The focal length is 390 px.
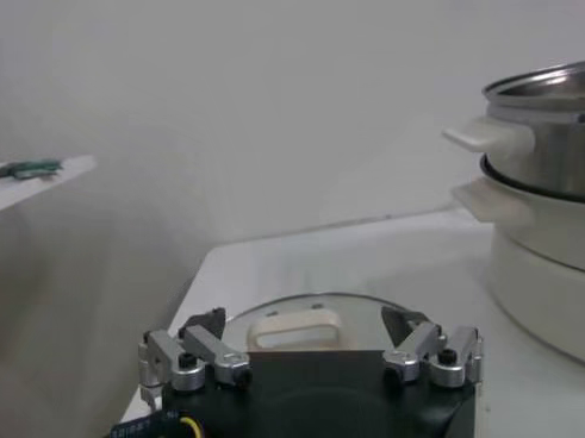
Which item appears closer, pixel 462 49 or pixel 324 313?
pixel 324 313

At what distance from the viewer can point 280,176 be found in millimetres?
687

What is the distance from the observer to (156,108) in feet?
2.140

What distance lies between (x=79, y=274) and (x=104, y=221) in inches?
5.43

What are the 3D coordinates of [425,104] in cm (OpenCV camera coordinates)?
(21.1, -18.2, 63.0)

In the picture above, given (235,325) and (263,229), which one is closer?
(235,325)

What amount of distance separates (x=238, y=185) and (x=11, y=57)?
0.425 meters

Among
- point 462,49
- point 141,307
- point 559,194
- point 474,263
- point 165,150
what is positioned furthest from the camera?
point 141,307

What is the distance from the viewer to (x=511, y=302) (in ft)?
1.230

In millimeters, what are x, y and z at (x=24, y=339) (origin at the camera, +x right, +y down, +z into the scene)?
(-601, 270, 851)

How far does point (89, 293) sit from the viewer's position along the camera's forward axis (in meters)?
0.796

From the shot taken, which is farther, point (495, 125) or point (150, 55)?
point (150, 55)

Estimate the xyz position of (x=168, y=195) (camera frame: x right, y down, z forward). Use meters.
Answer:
(-0.226, -0.042, 0.710)

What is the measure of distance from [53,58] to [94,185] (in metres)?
0.216

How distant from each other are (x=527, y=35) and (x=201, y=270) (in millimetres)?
609

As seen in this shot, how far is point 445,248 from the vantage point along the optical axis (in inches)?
22.27

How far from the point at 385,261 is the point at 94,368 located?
716 mm

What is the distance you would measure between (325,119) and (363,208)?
170 millimetres

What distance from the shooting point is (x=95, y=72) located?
2.081 feet

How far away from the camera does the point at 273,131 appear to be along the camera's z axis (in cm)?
65.8

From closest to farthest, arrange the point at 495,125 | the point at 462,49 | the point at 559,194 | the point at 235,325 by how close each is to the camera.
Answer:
1. the point at 559,194
2. the point at 495,125
3. the point at 235,325
4. the point at 462,49

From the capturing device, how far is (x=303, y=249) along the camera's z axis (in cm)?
65.0

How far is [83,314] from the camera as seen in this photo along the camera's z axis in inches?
32.15
